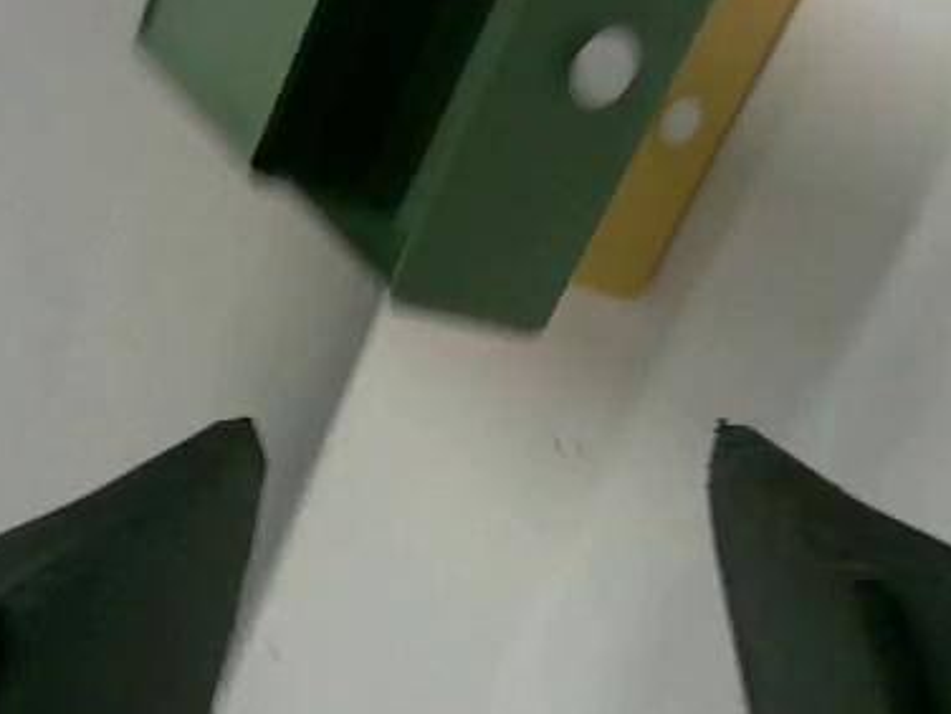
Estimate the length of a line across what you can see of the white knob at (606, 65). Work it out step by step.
Physical span: about 2.7 cm
Endpoints: (579, 102), (633, 31)
Apparent span = sqrt((633 - 579)^2 + (102 - 31)^2) = 89 px
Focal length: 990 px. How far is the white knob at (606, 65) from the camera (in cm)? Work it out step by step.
Depth = focal length * physical span / apparent span = 990 * 2.7 / 89 = 30.0 cm
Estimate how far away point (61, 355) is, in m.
0.682
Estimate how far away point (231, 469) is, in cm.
13.6
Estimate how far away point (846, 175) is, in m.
0.433
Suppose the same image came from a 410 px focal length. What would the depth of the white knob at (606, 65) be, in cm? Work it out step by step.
Depth = focal length * physical span / apparent span = 410 * 2.7 / 89 = 12.4 cm
